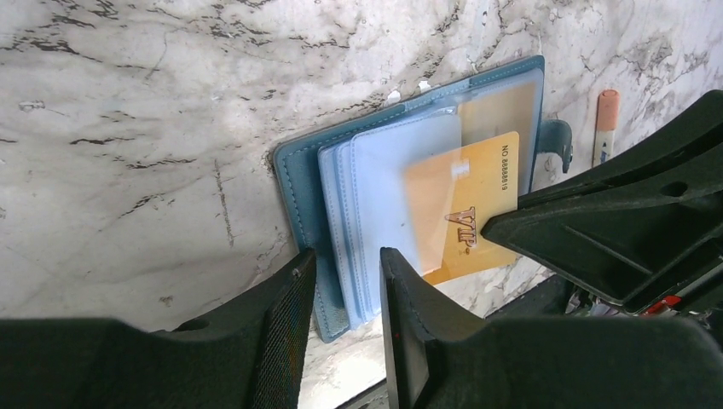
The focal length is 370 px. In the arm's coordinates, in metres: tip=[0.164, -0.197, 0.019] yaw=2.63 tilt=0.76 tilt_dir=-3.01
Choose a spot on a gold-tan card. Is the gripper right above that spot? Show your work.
Gold-tan card: at (460, 185)
Spot straight below the gripper: (339, 249)
Offset right in the picture ≈ 0.061 m
Offset up in the picture ≈ 0.017 m
Picture right, in the arm's axes = (cos(yaw), sin(yaw)) = (cos(2.63), sin(2.63)) = (-0.872, 0.490)
Picture up, in the arm's axes = (-sin(yaw), cos(yaw)) = (-0.490, -0.872)
Move = offset right × picture right + offset up × picture up = 0.061 × (-0.872, 0.490) + 0.017 × (-0.490, -0.872) = (-0.062, 0.015) m
Goal = tip + move = (0.164, -0.197) + (-0.062, 0.015) = (0.102, -0.182) m
Distance to move = √((-0.062)² + 0.015²) = 0.064 m
Lined up (within 0.02 m)? 0.064 ≥ 0.02, so no
